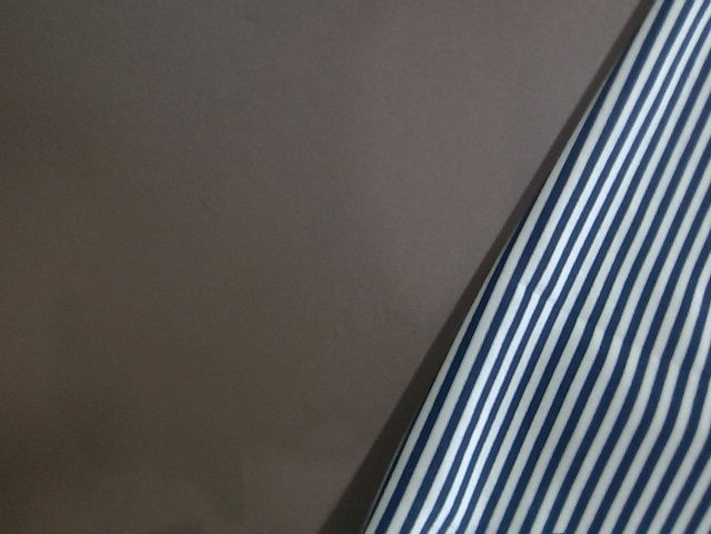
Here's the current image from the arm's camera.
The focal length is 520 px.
Prompt: In the actual world, point [53, 429] is how far from point [32, 66] in meters? Round it. Answer in a sentence.
Response: Measured in 3D, the distance from point [53, 429] to point [32, 66] is 0.12 metres.

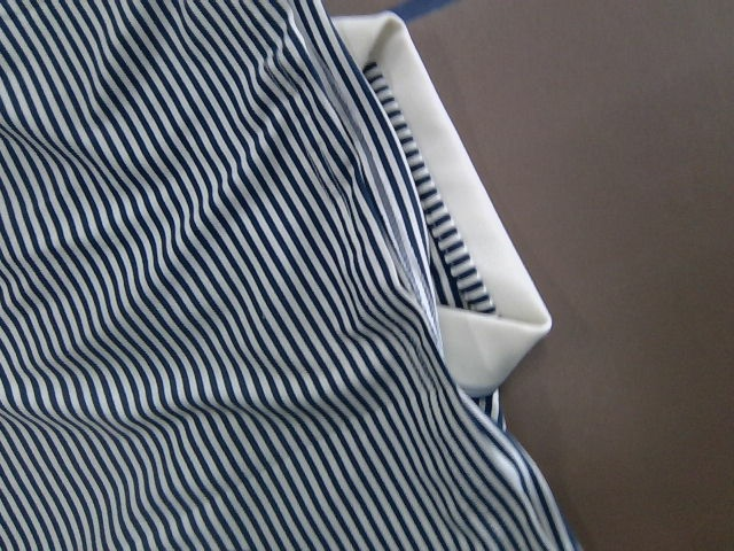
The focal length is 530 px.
Prompt: In the actual world, point [371, 334] is how far from point [689, 212] in meters? Round it. Answer in a sentence.
Response: Measured in 3D, the distance from point [371, 334] to point [689, 212] is 0.16 metres.

